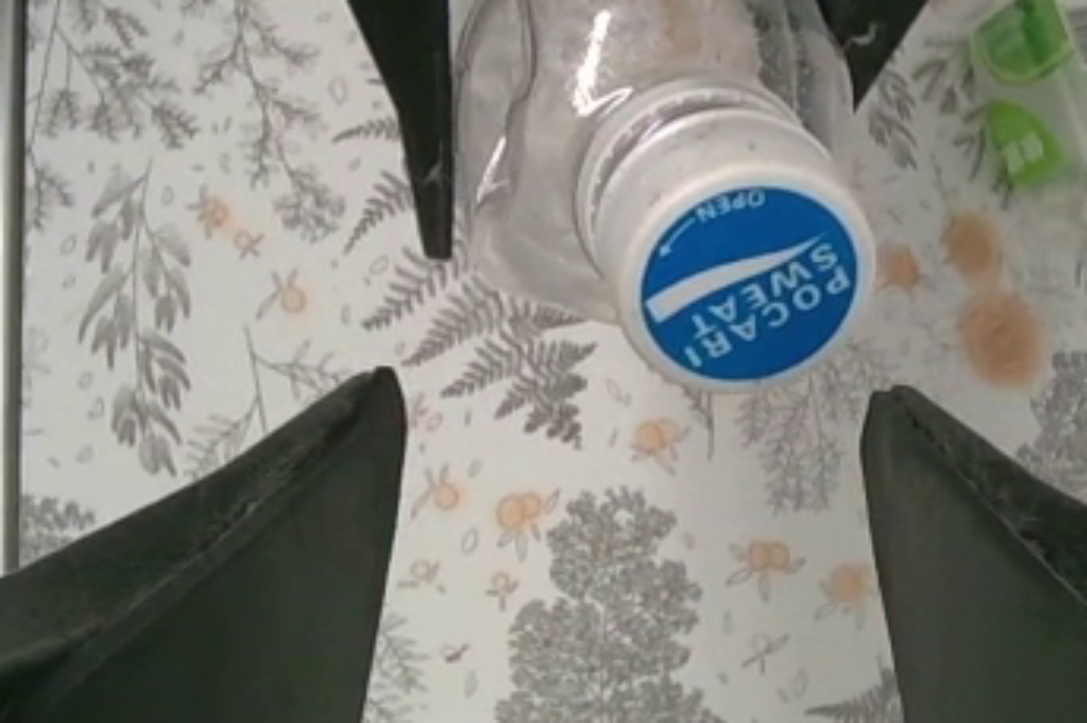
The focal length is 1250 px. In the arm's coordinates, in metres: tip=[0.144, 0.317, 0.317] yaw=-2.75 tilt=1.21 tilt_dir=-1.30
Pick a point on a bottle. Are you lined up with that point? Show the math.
Bottle: pixel (655, 102)
Where the gripper would land if lowered straight down: (630, 407)
Offset right in the picture: about -0.001 m
Offset up in the picture: about 0.034 m
Picture right, in the arm's axes = (cos(yaw), sin(yaw)) = (cos(-2.75), sin(-2.75)) = (-0.924, -0.382)
Picture up, in the arm's axes = (-sin(yaw), cos(yaw)) = (0.382, -0.924)
Move = offset right * picture right + offset up * picture up = -0.001 * (-0.924, -0.382) + 0.034 * (0.382, -0.924) = (0.014, -0.031) m
New position = tip + move = (0.144, 0.317) + (0.014, -0.031) = (0.158, 0.286) m
Length of the move = sqrt(0.014^2 + (-0.031)^2) = 0.034 m
Lined up (within 0.02 m)? 0.034 >= 0.02, so no
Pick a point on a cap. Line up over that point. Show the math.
Cap: pixel (725, 235)
Where the gripper would land if lowered straight down: (630, 407)
Offset right in the picture: about 0.003 m
Offset up in the picture: about 0.014 m
Picture right, in the arm's axes = (cos(yaw), sin(yaw)) = (cos(-2.75), sin(-2.75)) = (-0.924, -0.382)
Picture up, in the arm's axes = (-sin(yaw), cos(yaw)) = (0.382, -0.924)
Move = offset right * picture right + offset up * picture up = 0.003 * (-0.924, -0.382) + 0.014 * (0.382, -0.924) = (0.003, -0.014) m
New position = tip + move = (0.144, 0.317) + (0.003, -0.014) = (0.147, 0.303) m
Length of the move = sqrt(0.003^2 + (-0.014)^2) = 0.014 m
Already lined up (within 0.02 m)? 0.014 < 0.02, so yes
